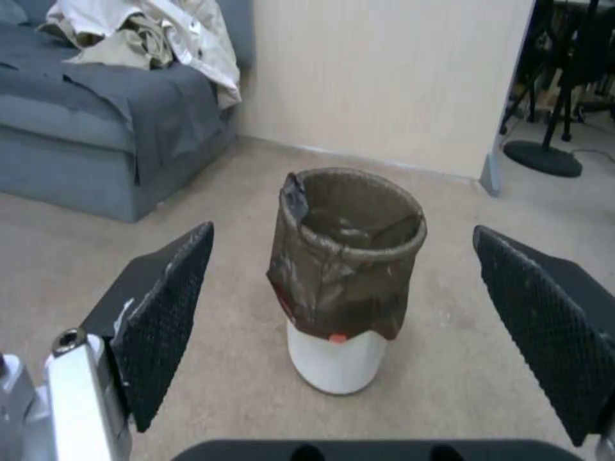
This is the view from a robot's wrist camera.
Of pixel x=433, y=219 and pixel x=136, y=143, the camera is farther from pixel x=433, y=219.
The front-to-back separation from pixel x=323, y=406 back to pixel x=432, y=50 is 76.6 cm.
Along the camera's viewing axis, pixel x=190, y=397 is 53.3 cm out.
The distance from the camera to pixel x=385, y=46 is 132.8 cm.
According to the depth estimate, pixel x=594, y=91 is 299.5 cm from the camera.
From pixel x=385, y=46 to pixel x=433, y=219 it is 60.1 cm.
